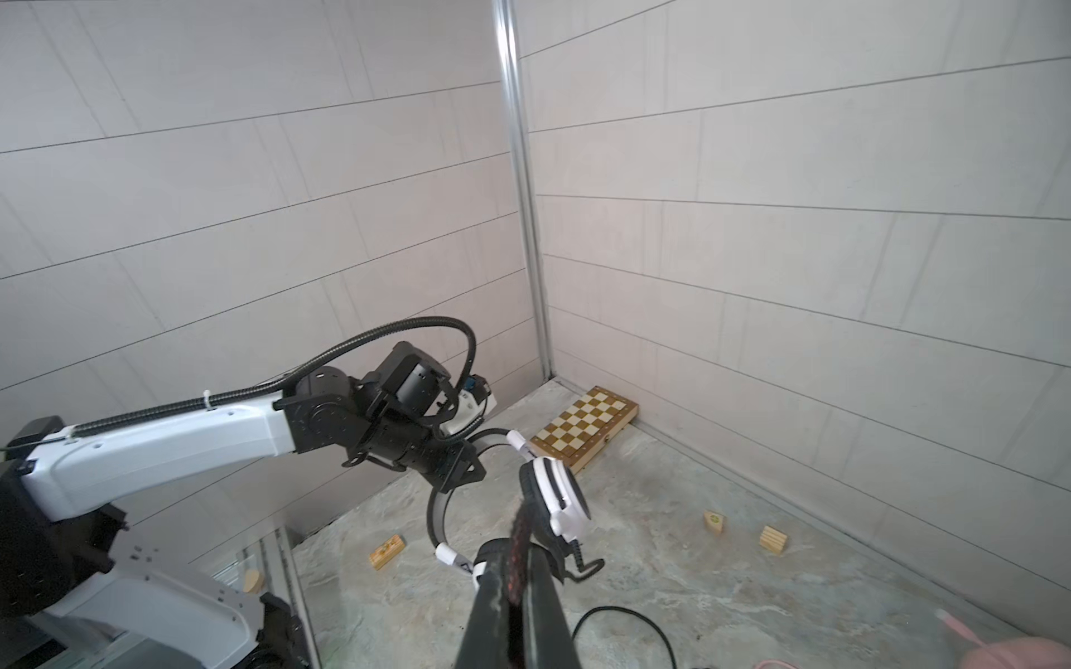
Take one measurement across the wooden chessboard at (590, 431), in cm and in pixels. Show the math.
Real size ≈ 11.9 cm
Opposite edges: (568, 408), (604, 445)
Apparent size = √((604 - 568)² + (445 - 408)²) = 52 px
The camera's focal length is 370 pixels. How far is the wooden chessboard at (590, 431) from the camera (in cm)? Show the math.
Distance = focal length × real size / apparent size = 370 × 11.9 / 52 = 84.7 cm
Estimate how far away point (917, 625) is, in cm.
48.9
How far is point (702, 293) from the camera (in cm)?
65.1
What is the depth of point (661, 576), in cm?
59.1
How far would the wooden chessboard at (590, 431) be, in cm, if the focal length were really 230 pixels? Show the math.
Distance = focal length × real size / apparent size = 230 × 11.9 / 52 = 52.6 cm
